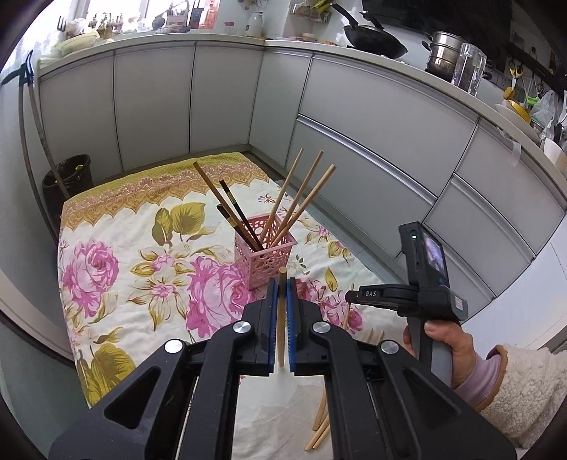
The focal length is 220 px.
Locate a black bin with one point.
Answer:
(67, 184)

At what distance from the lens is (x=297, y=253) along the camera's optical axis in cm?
44.7

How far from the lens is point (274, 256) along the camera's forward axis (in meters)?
0.33

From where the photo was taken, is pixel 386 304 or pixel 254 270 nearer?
pixel 386 304

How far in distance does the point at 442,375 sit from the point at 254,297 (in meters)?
0.30

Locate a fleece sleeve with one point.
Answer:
(528, 389)

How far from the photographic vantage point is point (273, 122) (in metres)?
1.10

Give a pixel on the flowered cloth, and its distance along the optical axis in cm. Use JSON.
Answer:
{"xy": [117, 230], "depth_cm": 37.5}

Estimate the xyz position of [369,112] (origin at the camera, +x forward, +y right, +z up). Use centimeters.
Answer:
(68.2, 31.9, 44.3)

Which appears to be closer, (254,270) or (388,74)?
(254,270)

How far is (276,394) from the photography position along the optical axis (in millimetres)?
244

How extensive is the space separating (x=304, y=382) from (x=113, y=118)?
3.918ft

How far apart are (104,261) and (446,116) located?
38.02 inches

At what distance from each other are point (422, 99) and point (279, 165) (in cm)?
85.4

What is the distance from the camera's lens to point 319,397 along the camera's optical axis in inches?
9.71

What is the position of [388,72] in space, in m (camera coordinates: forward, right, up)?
(0.546, 0.367, 0.557)

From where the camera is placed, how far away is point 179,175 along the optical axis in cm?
55.3

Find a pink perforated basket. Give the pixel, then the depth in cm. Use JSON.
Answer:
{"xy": [265, 255], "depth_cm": 31.9}

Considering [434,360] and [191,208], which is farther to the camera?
[191,208]

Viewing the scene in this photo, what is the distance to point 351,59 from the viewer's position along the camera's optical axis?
62.1 centimetres

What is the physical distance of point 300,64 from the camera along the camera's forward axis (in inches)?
31.77
